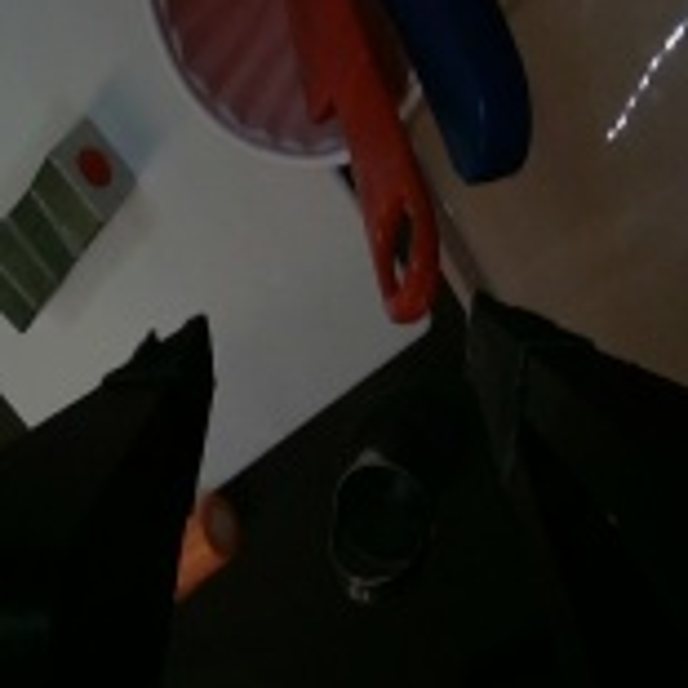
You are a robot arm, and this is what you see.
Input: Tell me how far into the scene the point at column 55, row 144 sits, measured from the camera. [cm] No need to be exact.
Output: around 38cm
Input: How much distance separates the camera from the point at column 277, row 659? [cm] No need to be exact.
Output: around 54cm
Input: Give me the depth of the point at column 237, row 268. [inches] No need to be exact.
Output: around 15in
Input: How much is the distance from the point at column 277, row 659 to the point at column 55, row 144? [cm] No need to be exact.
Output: around 33cm
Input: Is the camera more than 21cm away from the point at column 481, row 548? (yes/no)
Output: yes
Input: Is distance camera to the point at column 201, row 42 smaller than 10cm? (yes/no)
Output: no
